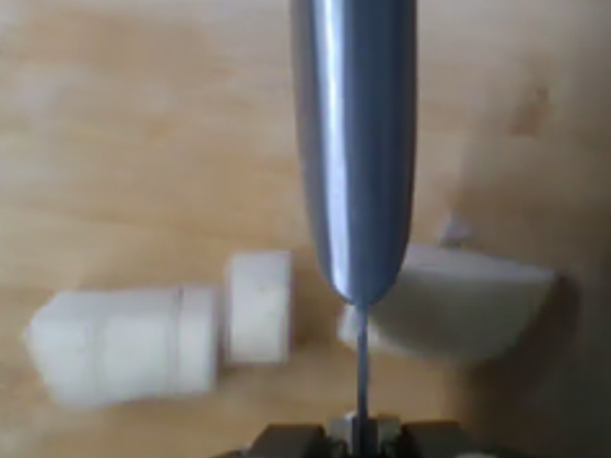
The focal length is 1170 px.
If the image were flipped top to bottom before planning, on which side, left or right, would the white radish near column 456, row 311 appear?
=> Right.
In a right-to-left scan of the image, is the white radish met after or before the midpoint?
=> Before.
